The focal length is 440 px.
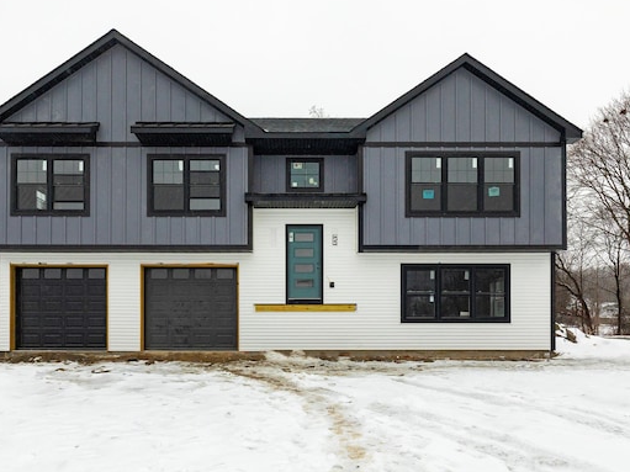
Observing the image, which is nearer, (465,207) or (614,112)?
(465,207)

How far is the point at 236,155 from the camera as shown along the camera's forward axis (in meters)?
12.5

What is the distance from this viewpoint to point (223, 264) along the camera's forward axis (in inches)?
497

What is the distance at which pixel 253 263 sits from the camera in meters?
12.7

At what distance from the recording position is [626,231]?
25887mm

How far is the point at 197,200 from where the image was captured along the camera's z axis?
1235 centimetres

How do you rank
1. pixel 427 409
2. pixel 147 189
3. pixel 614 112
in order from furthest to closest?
1. pixel 614 112
2. pixel 147 189
3. pixel 427 409

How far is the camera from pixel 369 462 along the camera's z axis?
18.2 ft

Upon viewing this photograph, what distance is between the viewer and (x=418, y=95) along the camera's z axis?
12858mm

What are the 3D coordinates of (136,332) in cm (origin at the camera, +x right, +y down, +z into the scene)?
(-510, 274, 1233)

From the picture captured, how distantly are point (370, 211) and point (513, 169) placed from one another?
13.9ft

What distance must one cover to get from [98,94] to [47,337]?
7091 mm

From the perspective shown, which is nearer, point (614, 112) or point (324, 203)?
point (324, 203)

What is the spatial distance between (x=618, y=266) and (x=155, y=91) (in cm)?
2759

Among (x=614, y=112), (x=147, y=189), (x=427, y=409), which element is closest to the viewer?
(x=427, y=409)

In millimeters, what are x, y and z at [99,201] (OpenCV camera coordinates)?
(-6016, -964, 12055)

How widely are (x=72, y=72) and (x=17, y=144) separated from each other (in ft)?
8.35

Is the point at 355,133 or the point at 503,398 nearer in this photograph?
the point at 503,398

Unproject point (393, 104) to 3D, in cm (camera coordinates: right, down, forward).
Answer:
(220, -370, 1270)

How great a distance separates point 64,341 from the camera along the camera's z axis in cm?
1225

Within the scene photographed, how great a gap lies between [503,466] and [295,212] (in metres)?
8.62

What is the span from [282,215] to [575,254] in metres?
24.1

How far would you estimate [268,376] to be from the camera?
1033cm
